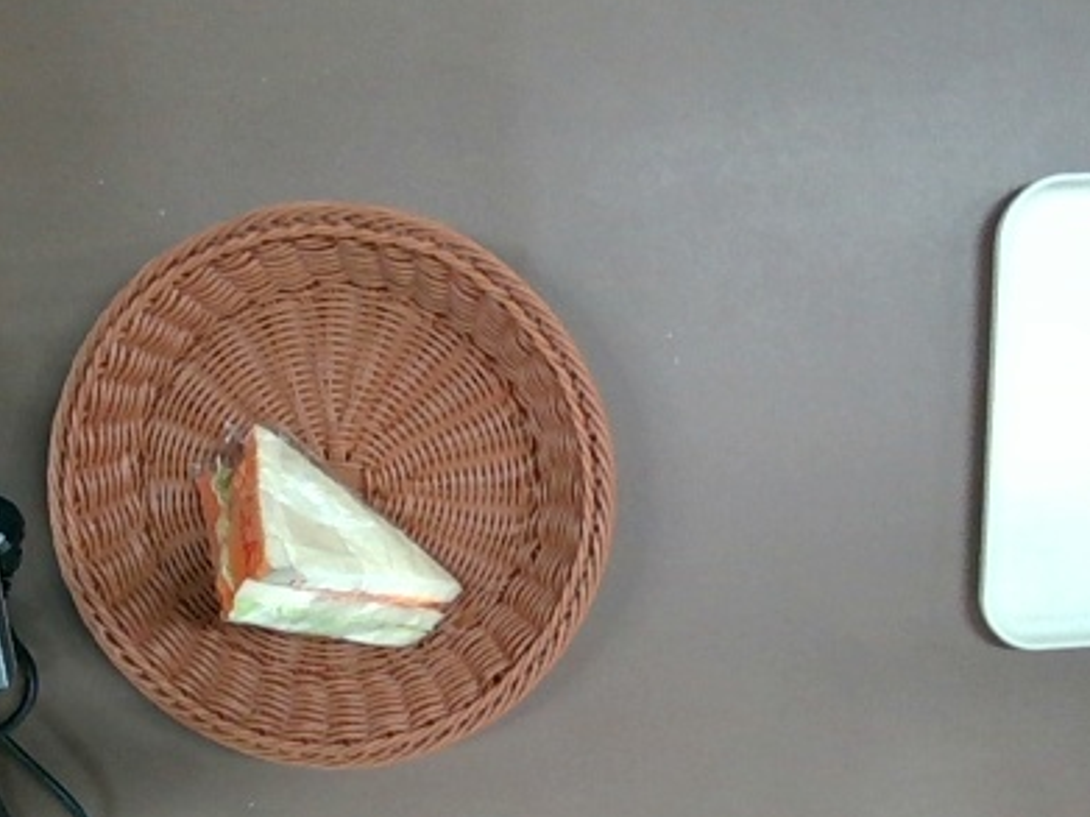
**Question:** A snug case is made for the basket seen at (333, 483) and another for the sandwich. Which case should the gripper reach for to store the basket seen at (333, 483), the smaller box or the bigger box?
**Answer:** the bigger box

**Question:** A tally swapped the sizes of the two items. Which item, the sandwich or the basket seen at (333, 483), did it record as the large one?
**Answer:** the sandwich

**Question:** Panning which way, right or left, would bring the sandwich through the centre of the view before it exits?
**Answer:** left

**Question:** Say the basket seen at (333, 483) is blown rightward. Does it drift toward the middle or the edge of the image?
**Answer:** the middle

